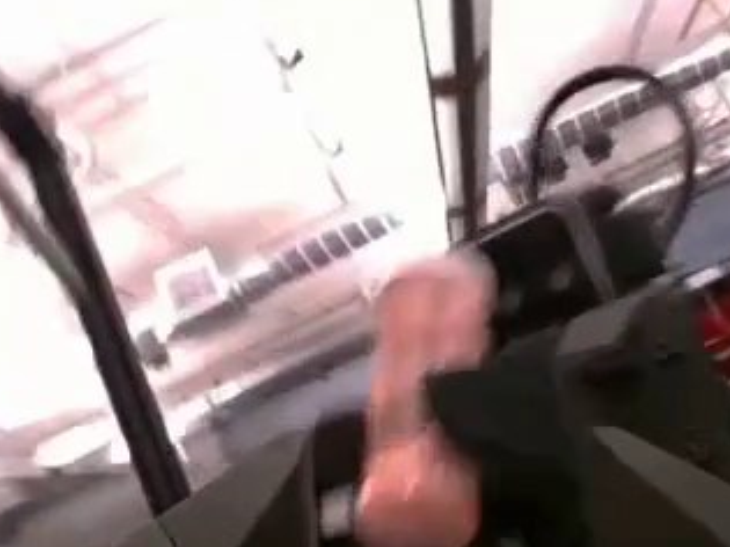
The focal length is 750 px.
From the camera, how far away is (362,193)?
13.804 feet

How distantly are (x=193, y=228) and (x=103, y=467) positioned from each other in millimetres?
1959

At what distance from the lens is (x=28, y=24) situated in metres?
2.455

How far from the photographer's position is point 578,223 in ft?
0.768

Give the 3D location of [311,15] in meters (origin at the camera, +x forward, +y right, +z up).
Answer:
(2.941, -0.203, 0.982)

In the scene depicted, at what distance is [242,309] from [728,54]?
313.5cm

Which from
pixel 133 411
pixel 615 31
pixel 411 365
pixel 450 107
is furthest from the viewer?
pixel 615 31

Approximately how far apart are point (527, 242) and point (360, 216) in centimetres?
405.5

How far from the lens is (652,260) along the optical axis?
0.751 ft

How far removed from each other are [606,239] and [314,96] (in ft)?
10.582

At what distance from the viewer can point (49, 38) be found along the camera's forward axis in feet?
8.309

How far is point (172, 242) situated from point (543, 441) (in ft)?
12.715

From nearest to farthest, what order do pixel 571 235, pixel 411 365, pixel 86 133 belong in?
pixel 411 365 < pixel 571 235 < pixel 86 133

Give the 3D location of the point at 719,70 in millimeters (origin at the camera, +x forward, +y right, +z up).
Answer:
(4301, 2014, 1145)

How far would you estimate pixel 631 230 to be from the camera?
0.231m

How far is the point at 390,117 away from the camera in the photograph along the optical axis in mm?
3703

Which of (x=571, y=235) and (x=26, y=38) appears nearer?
(x=571, y=235)

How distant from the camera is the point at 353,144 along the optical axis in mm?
3792

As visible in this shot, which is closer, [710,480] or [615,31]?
[710,480]

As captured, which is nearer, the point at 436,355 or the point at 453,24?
the point at 436,355

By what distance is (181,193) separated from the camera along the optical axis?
3586 mm

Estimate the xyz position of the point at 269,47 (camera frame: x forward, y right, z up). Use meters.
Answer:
(2.983, -0.368, 0.872)

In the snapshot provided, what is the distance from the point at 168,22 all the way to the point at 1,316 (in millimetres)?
1813
